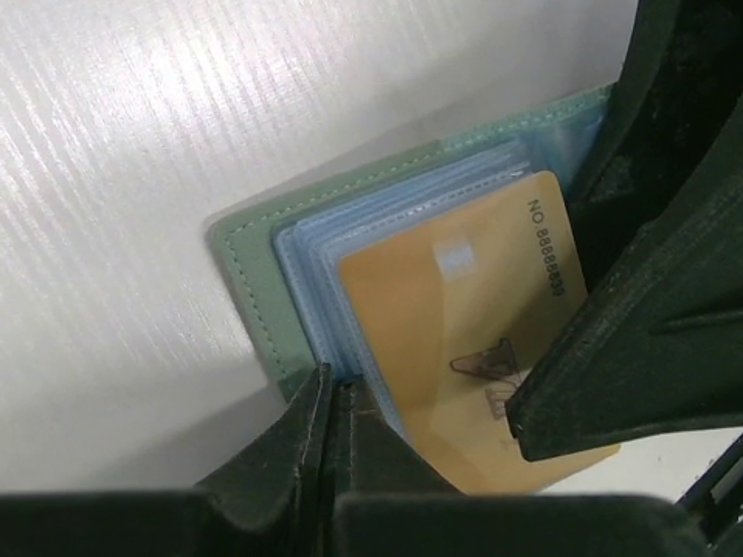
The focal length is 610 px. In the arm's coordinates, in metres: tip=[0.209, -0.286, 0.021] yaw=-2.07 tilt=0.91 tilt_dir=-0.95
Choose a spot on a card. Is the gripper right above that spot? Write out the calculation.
Card: pixel (461, 298)
Spot straight below the gripper: (332, 384)
Offset right in the image ≈ 0.019 m
Offset up in the image ≈ 0.023 m
Image right, in the arm's axes = (cos(yaw), sin(yaw)) = (cos(-2.07), sin(-2.07)) = (-0.479, -0.878)
Image up, in the arm's axes = (-sin(yaw), cos(yaw)) = (0.878, -0.479)
Move = offset right × image right + offset up × image up = 0.019 × (-0.479, -0.878) + 0.023 × (0.878, -0.479) = (0.011, -0.028) m
Goal = tip + move = (0.209, -0.286) + (0.011, -0.028) = (0.220, -0.314) m
Distance to move = √(0.011² + (-0.028)²) = 0.030 m
Lined up (within 0.02 m)? 0.030 ≥ 0.02, so no
